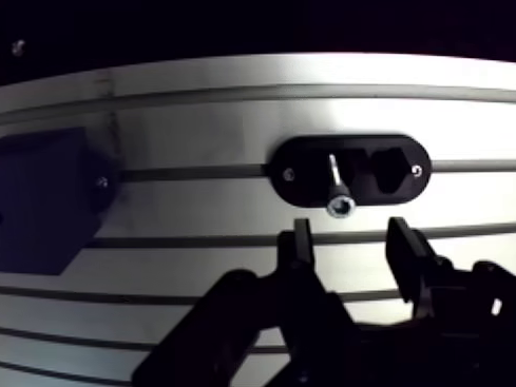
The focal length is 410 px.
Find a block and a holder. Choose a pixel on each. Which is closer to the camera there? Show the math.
Block: at (27, 202), depth ≈ 19.4 cm
Holder: at (361, 150), depth ≈ 24.6 cm
Compare the depths: 19.4 < 24.6
Closer: block
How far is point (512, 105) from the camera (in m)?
0.24
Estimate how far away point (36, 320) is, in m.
0.31
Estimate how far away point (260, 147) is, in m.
0.26
